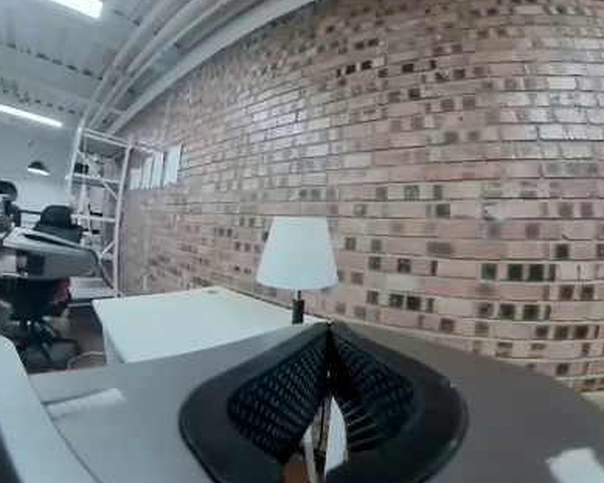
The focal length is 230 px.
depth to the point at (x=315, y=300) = 35.6 inches.
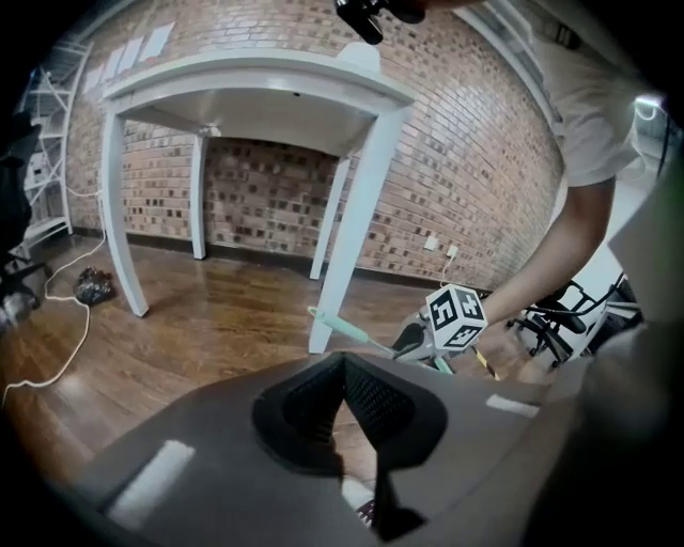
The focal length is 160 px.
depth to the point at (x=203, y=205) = 28.0 inches.
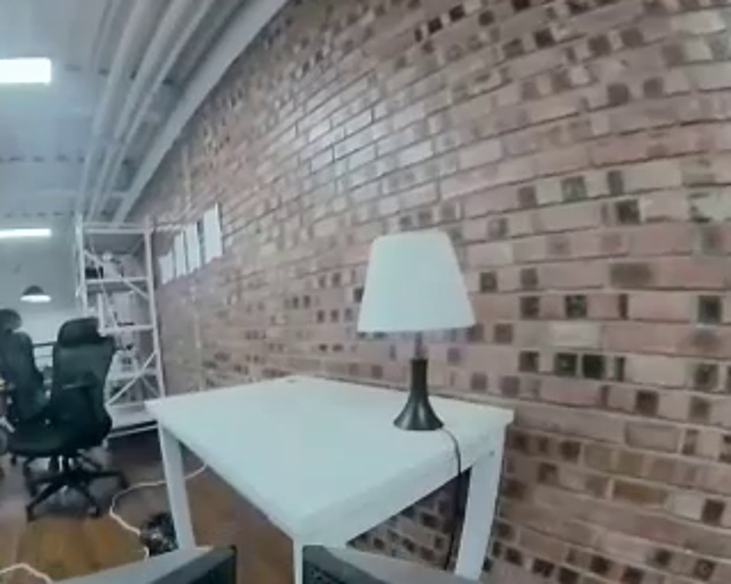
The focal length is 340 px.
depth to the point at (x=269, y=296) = 56.5 inches.
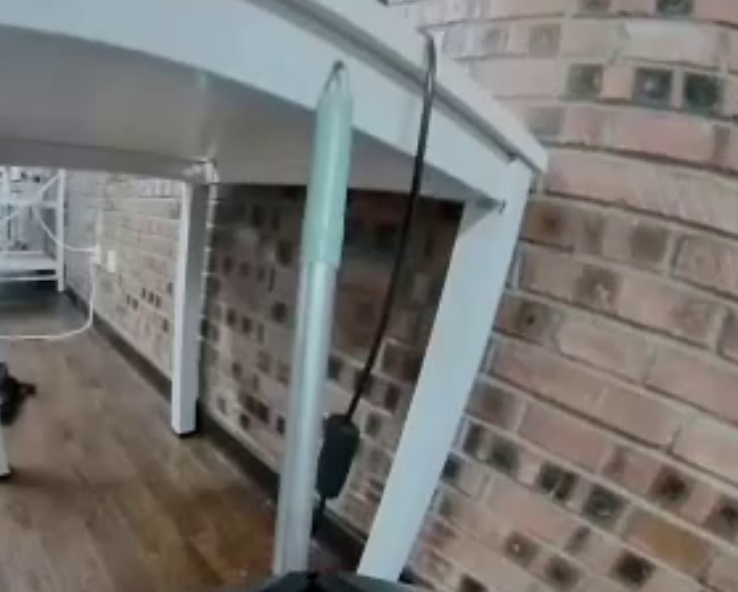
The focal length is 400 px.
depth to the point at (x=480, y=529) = 20.4 inches.
